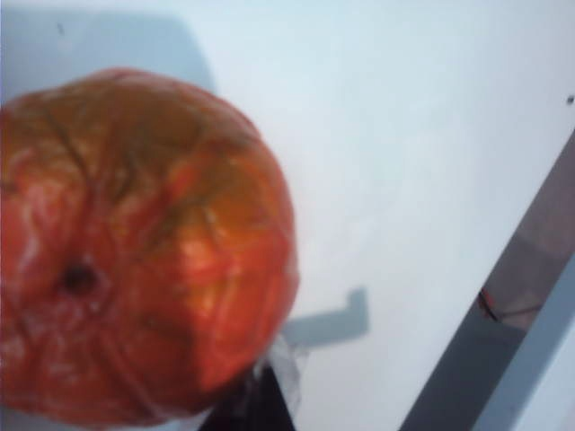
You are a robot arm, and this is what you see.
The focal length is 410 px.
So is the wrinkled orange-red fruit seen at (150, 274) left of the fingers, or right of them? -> Left
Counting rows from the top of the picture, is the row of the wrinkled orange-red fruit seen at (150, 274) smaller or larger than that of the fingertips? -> Smaller
